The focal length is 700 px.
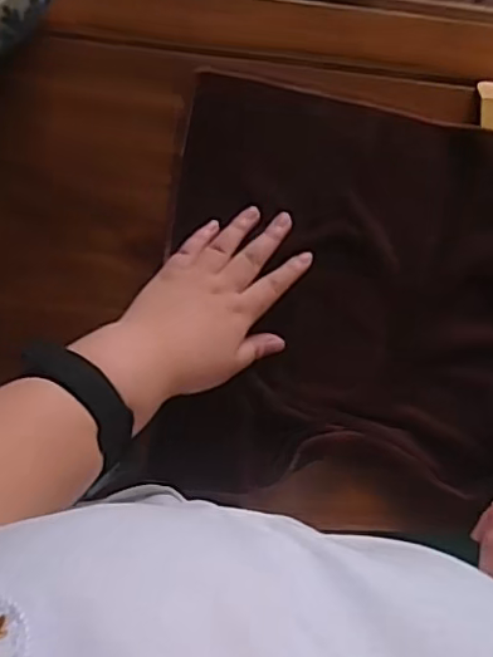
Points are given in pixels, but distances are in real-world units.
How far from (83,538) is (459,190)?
1.477 ft

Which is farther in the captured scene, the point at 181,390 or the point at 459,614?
the point at 181,390

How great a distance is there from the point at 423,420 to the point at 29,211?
0.338 m

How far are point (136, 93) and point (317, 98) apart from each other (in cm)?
14.1

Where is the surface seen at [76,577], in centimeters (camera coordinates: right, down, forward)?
(-4.6, 6.8, 18.8)

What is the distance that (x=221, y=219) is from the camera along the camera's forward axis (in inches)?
21.51

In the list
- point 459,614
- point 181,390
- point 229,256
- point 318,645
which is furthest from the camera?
point 229,256

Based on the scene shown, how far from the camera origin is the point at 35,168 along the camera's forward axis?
0.509 metres

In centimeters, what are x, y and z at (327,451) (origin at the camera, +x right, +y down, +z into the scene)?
(6.1, 9.2, 51.9)

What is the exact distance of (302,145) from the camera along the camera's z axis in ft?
1.841

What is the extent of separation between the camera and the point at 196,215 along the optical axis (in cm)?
54.8

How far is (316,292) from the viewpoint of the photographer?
0.560 metres

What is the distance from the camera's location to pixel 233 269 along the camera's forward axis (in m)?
0.514

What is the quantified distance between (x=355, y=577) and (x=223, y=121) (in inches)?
16.29

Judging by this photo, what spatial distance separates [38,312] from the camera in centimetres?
51.4

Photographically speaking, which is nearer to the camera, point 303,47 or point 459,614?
point 459,614

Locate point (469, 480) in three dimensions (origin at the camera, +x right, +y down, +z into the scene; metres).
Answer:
(0.178, 0.121, 0.551)

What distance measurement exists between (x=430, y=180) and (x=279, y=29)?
0.169m

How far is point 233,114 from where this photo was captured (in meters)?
0.555

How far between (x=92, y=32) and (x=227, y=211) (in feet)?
0.539

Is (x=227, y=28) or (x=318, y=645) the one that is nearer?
(x=318, y=645)

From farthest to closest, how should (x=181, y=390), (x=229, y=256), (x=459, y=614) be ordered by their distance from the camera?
(x=229, y=256) → (x=181, y=390) → (x=459, y=614)

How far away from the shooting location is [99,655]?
0.167 metres
